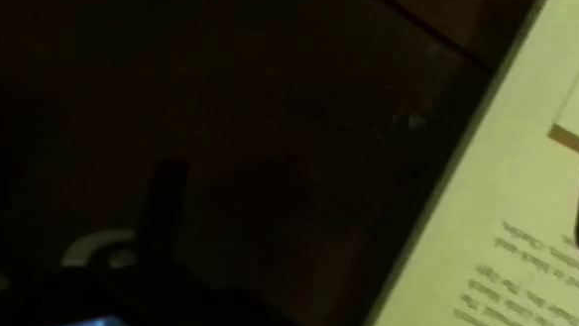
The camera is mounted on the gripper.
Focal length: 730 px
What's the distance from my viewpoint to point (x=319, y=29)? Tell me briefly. I'd say 257 millimetres.
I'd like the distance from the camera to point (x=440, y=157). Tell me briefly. It's about 261 millimetres away.
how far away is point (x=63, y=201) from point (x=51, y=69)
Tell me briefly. 48 millimetres or so.
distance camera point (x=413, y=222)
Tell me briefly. Approximately 262 millimetres.
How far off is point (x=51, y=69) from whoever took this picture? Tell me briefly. It's roughly 256 millimetres from the lens.
